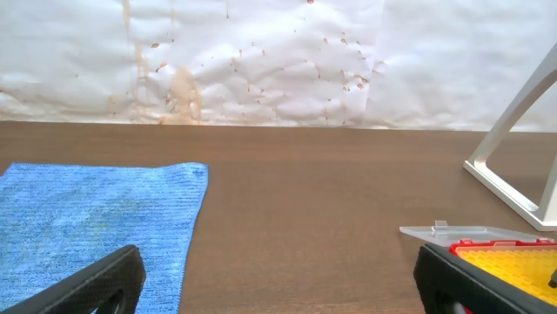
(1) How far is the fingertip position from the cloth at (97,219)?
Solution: 33.5 cm, roughly.
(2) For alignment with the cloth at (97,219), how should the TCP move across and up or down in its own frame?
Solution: Move the gripper 23.1 cm left and 14.9 cm down.
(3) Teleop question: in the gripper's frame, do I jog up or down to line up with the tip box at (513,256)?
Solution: Move down.
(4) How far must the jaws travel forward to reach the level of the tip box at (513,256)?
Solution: Something like 13.2 cm.
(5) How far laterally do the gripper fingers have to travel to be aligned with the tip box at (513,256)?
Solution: Looks like 21.2 cm right.
